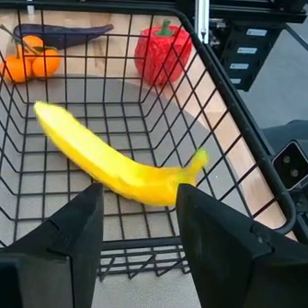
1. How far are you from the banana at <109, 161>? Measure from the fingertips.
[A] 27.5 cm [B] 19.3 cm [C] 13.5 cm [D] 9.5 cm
B
